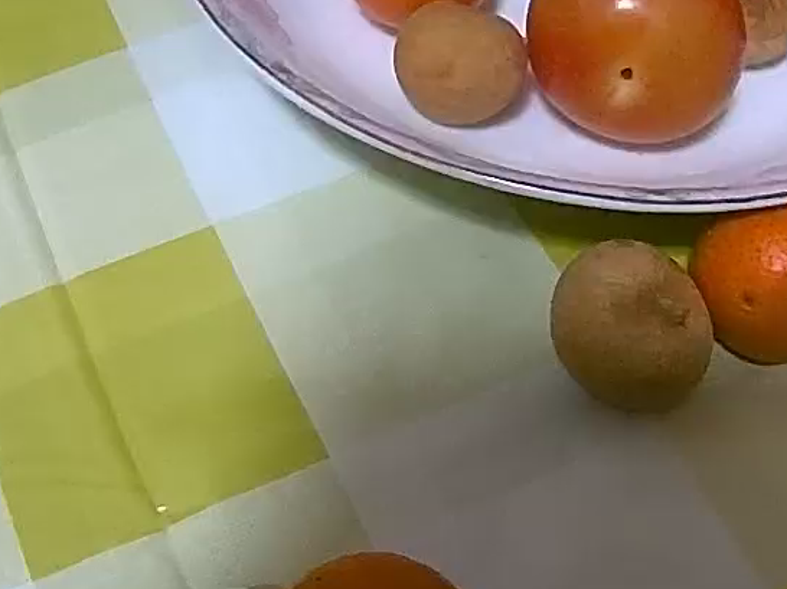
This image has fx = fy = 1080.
To grasp the brown fruit at <629, 316>, what opening width is needed?
A) 1.5 cm
B) 3.0 cm
Answer: B) 3.0 cm
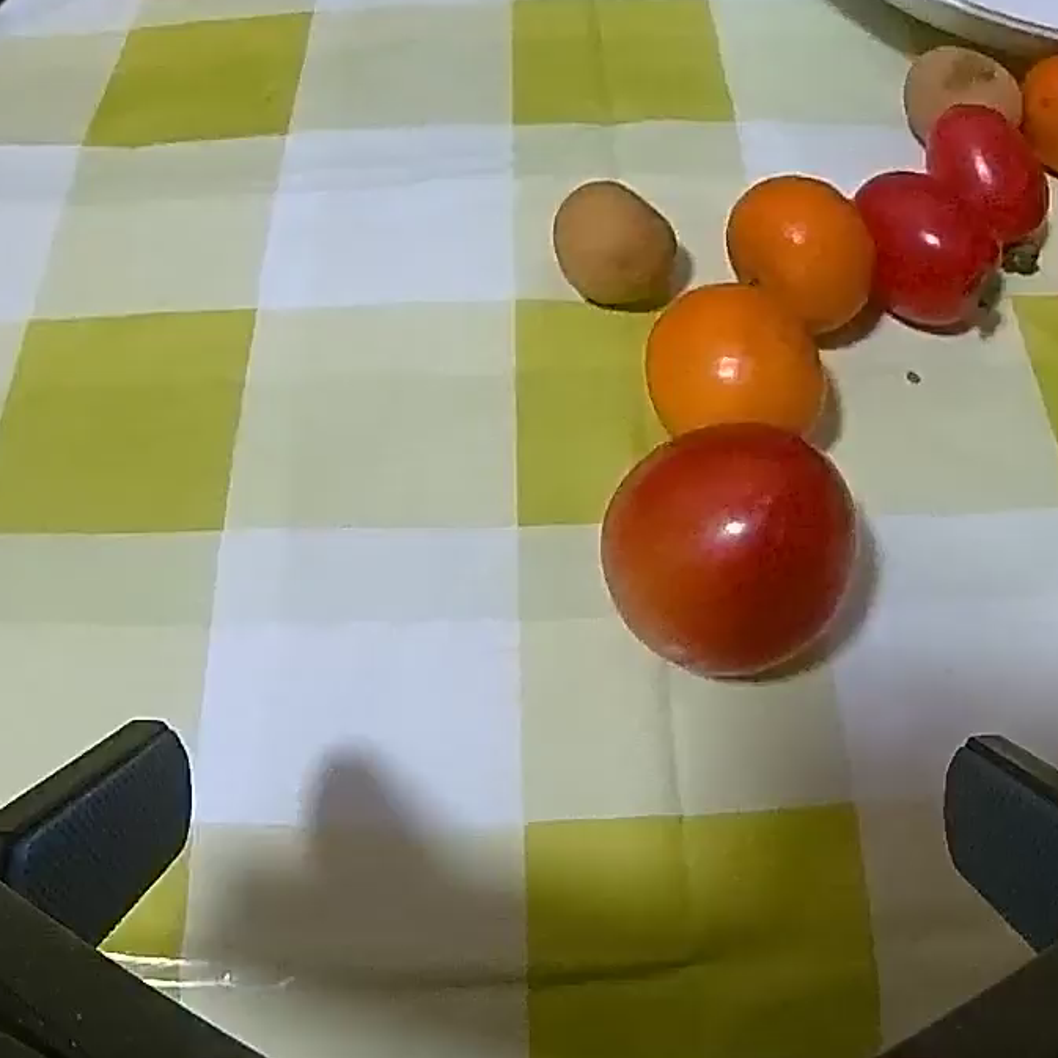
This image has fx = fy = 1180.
To grasp the large red tomato at <731, 535>, what opening width is needed?
A) 4.1 cm
B) 2.5 cm
Answer: A) 4.1 cm
